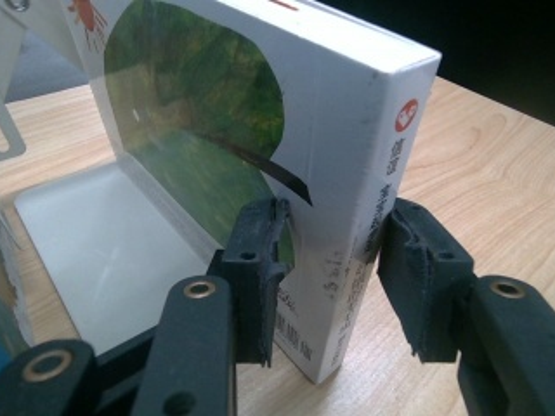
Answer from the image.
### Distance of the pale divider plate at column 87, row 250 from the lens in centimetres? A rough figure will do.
19 cm

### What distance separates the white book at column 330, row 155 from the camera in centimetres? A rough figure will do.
8 cm

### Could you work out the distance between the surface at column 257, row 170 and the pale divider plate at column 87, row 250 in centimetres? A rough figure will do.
13 cm

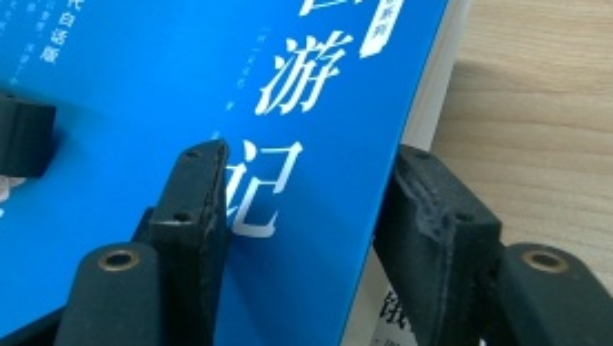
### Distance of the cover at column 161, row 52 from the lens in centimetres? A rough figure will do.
16 cm

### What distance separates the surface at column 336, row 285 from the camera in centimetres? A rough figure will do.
8 cm

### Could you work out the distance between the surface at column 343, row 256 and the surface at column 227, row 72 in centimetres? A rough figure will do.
9 cm

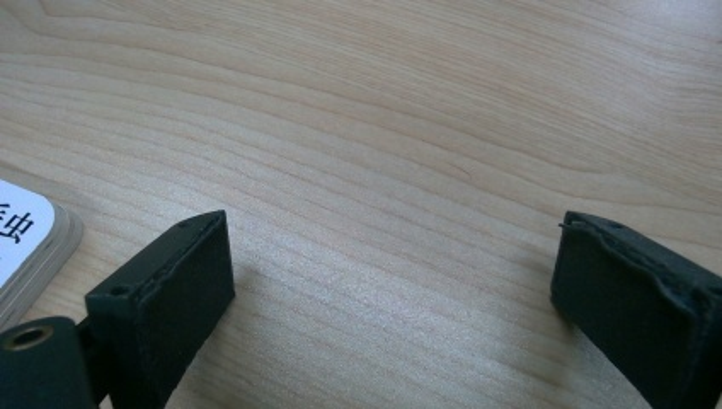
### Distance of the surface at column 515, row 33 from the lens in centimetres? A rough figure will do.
14 cm

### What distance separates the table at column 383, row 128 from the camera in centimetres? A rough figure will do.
12 cm

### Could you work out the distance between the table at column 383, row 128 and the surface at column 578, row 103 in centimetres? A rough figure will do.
7 cm

